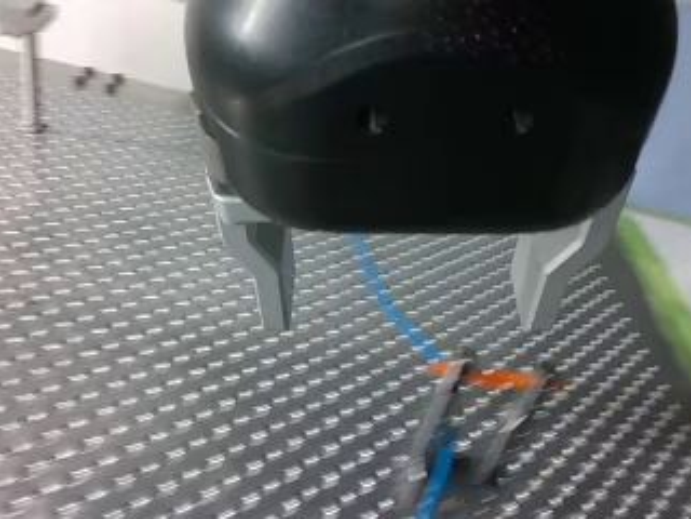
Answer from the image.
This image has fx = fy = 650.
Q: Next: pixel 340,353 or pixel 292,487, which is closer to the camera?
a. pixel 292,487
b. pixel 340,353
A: a
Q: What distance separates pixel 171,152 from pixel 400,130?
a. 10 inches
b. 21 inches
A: b
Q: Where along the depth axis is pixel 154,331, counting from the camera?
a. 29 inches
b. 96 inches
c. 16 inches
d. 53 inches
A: c
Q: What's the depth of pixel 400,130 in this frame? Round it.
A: 3 inches
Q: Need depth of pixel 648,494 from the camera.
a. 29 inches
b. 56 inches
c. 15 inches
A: c
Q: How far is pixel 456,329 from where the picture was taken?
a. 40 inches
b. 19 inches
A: b
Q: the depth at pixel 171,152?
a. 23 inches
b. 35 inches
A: a
